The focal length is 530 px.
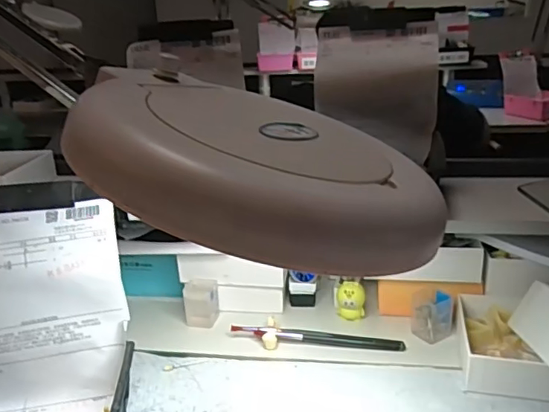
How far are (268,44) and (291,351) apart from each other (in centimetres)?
193.3

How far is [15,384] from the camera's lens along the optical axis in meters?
0.500

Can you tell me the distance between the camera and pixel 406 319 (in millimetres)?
625

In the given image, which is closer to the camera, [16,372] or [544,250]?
[16,372]

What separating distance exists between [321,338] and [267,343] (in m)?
0.061

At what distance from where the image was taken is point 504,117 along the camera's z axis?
181.8 cm

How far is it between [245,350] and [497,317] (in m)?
0.281

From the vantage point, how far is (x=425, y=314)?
0.596 meters

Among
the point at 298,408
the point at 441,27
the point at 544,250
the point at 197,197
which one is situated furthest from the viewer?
the point at 441,27

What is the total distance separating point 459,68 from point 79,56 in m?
1.918

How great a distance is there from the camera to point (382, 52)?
0.654m

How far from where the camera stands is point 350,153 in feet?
1.039

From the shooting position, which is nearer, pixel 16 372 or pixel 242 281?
pixel 16 372

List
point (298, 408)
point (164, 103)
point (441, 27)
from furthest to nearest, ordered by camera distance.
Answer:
point (441, 27), point (298, 408), point (164, 103)

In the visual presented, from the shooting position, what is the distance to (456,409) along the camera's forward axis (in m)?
0.483

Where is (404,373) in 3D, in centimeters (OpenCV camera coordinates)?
(13.1, 17.0, 53.4)

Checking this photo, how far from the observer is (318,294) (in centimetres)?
69.7

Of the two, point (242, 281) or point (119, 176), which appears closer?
point (119, 176)

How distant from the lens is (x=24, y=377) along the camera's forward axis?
0.499 m

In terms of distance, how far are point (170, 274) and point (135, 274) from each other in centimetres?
4.8

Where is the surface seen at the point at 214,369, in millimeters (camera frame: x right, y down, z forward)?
(-63, 174, 559)

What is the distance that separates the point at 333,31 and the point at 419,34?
10.9 centimetres

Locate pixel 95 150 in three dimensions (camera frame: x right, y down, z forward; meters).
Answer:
(-0.085, -0.026, 0.251)
